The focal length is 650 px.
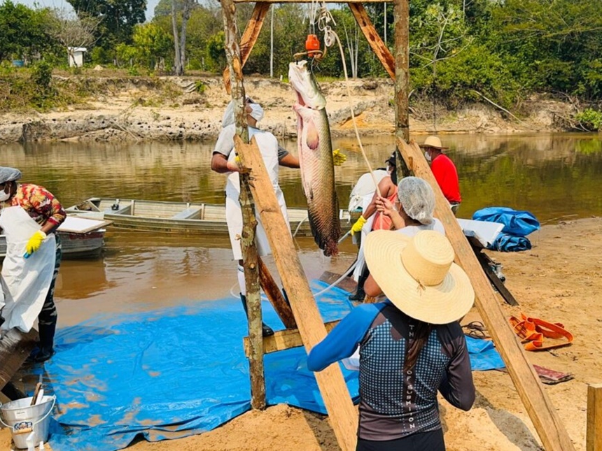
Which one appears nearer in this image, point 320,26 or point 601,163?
point 320,26

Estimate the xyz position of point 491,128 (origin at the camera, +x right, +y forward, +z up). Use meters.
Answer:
(12.49, 42.48, 6.39)

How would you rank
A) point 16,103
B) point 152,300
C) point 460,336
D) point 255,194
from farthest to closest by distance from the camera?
point 16,103 → point 152,300 → point 255,194 → point 460,336

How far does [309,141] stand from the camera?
443 cm

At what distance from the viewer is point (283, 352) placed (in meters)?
6.16

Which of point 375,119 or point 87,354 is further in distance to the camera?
point 375,119

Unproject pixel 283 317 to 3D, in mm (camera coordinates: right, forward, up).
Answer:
(-140, 5324, -757)

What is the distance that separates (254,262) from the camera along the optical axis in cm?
478

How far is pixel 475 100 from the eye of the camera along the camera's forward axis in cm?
4309

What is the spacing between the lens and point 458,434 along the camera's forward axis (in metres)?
4.53

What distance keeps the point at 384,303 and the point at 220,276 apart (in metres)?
8.24

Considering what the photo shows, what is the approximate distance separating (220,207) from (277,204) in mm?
10684

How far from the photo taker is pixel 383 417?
2.69 meters

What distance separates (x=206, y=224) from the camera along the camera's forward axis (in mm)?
13943

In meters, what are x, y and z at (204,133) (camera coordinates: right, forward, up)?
(-5.94, 40.23, 5.71)

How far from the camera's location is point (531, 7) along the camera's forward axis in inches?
1686

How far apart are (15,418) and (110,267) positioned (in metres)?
7.42

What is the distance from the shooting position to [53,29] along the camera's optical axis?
48387mm

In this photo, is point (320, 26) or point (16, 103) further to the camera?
point (16, 103)

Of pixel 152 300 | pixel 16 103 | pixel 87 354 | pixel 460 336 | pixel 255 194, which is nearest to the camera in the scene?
pixel 460 336

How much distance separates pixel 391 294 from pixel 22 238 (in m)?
4.33

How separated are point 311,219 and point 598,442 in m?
2.30

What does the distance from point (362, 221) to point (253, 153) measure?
259 cm
